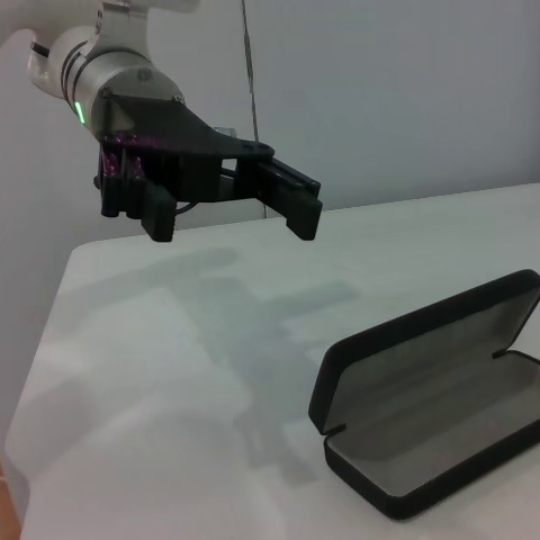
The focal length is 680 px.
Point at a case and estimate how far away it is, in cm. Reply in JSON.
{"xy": [453, 414], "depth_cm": 43.3}
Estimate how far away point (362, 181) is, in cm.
86.1
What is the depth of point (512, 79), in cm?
85.1
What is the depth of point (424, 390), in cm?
45.8
